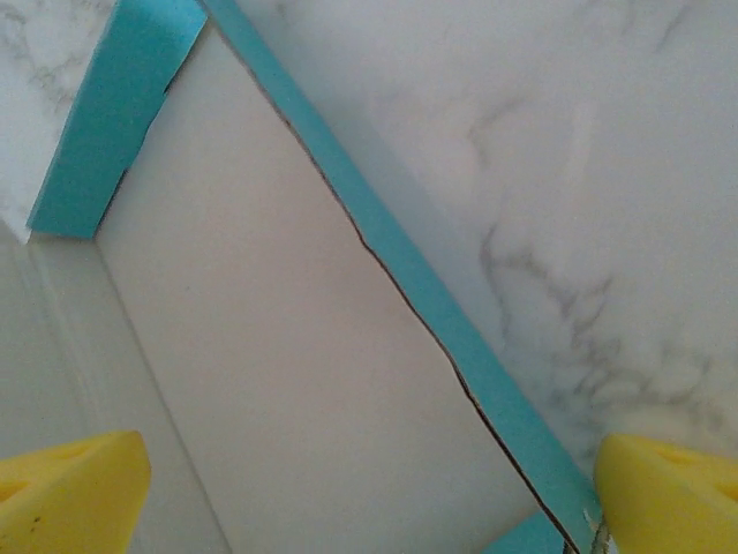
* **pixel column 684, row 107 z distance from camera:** 9 centimetres.
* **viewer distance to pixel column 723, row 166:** 8 centimetres.
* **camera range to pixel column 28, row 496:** 6 centimetres.
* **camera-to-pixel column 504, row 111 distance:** 11 centimetres.
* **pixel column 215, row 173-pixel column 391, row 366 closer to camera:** Pixel column 391, row 366.
